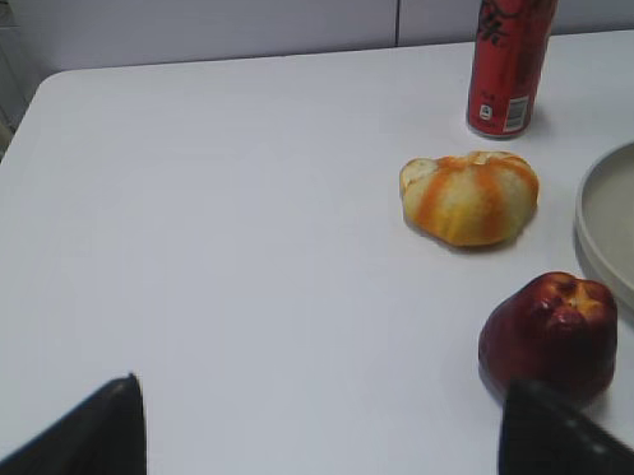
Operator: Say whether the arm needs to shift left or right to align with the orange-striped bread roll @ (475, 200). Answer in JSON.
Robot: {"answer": "right"}
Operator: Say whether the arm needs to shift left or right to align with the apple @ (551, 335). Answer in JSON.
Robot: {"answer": "right"}
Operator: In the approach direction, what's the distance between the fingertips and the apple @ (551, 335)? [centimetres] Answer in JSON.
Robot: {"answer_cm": 19.1}
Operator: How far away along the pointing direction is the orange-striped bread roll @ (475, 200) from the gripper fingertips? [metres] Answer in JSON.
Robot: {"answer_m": 0.318}
